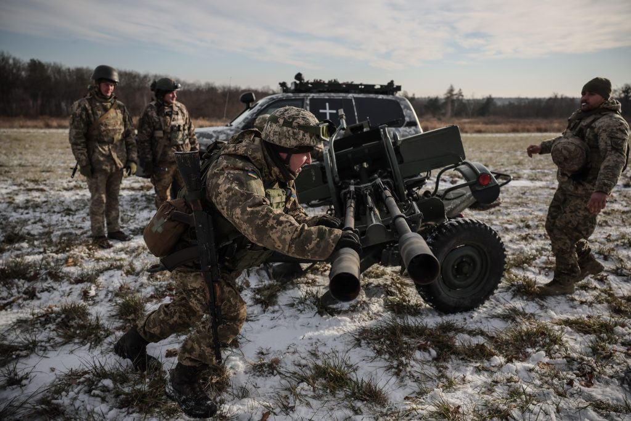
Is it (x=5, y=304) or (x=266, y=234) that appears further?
(x=5, y=304)

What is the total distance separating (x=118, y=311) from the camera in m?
3.43

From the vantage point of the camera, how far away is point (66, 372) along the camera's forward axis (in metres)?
2.66

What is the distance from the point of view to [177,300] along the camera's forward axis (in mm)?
2504

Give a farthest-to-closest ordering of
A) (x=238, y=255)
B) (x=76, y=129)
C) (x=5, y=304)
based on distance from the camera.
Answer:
(x=76, y=129), (x=5, y=304), (x=238, y=255)

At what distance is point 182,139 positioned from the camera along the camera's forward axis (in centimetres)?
560

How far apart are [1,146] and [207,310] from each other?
18519mm

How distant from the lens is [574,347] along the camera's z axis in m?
2.85

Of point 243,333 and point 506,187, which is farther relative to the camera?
point 506,187

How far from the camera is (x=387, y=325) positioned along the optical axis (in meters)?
3.14

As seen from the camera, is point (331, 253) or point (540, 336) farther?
point (540, 336)

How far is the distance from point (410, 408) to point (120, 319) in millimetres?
2687

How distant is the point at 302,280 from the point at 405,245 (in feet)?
8.66

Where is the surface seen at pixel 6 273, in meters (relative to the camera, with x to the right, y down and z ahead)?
(-3.45, 0.71, 3.95)

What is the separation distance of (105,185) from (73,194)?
341cm

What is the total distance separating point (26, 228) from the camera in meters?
5.51

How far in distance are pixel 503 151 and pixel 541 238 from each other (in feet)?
41.3

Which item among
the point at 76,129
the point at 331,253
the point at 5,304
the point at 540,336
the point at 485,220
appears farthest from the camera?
the point at 485,220

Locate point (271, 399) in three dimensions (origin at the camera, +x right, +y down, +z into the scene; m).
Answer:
(-0.30, 1.30, 2.44)

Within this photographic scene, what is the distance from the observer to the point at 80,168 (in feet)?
15.8

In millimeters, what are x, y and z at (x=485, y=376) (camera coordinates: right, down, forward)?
(1246, 1217, 2590)

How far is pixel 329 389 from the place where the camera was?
248 centimetres

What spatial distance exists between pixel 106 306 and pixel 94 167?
2.24m
